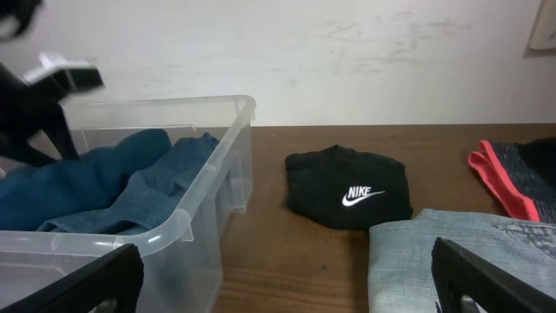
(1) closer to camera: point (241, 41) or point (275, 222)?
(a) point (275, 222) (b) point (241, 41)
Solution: a
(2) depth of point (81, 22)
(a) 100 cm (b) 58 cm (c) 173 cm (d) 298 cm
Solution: b
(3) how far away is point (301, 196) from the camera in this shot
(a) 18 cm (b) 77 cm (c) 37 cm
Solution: c
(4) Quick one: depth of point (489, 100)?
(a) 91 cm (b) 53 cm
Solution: b
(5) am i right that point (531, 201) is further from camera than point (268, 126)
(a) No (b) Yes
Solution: a
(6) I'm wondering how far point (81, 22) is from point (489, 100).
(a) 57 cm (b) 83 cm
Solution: b
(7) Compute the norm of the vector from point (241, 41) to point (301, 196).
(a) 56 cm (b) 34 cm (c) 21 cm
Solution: b
